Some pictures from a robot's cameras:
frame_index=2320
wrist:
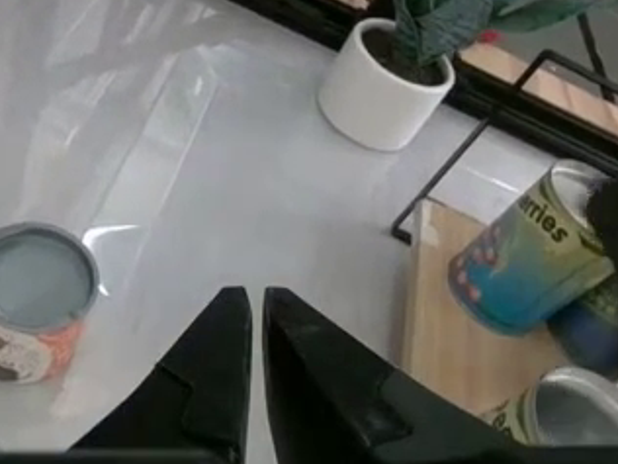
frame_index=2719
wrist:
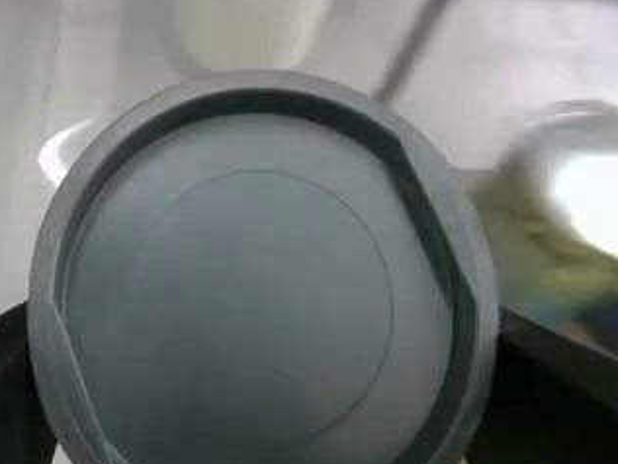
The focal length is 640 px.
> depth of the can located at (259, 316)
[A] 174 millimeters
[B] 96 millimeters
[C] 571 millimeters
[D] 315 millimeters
B
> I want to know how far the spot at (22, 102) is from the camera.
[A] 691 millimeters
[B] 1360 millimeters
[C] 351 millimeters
C
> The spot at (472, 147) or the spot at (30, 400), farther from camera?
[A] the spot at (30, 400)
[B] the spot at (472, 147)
B
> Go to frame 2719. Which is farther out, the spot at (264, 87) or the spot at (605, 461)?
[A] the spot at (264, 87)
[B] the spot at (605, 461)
A
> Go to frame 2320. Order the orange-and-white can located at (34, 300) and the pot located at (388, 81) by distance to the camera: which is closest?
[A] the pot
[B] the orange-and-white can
B
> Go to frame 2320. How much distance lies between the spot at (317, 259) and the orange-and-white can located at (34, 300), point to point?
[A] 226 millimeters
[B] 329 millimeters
A
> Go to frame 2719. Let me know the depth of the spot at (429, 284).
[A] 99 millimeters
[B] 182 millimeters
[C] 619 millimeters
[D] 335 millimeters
A
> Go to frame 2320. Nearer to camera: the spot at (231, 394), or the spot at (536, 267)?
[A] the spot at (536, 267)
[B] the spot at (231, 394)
B
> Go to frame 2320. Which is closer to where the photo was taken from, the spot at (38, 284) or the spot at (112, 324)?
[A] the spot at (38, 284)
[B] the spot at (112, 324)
A
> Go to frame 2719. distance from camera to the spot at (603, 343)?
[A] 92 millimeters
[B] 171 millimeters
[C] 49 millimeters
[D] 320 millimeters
D
